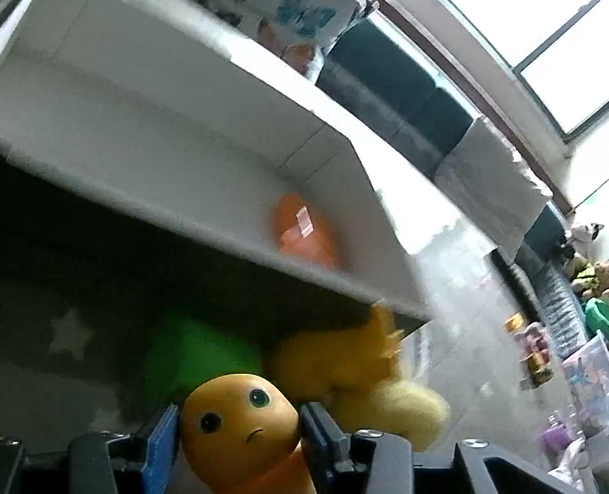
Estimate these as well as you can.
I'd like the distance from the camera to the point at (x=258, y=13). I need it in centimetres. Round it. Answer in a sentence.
I'd say 148 centimetres.
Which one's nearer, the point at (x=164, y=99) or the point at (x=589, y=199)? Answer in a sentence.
The nearer one is the point at (x=164, y=99).
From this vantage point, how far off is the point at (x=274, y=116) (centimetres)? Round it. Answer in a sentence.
The point at (x=274, y=116) sits about 37 centimetres away.
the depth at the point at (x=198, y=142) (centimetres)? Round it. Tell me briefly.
Depth: 35 centimetres.
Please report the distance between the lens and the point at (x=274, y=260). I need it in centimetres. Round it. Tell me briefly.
21 centimetres, roughly.
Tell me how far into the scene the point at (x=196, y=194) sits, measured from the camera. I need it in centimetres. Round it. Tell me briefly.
About 31 centimetres from the camera.
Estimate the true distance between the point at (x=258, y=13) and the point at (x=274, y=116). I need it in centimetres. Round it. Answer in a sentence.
They're about 131 centimetres apart.
